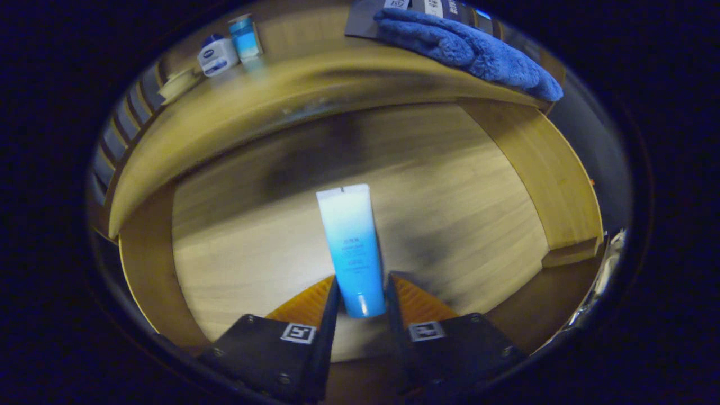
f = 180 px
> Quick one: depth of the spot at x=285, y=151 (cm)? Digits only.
18.9
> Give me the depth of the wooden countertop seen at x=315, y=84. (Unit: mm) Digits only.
59
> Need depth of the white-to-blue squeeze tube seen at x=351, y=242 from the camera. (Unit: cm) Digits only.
12.5
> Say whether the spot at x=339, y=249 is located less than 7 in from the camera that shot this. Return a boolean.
true
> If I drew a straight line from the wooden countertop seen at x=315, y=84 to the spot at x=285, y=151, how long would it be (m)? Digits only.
0.150
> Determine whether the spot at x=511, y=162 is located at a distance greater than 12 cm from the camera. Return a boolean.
true
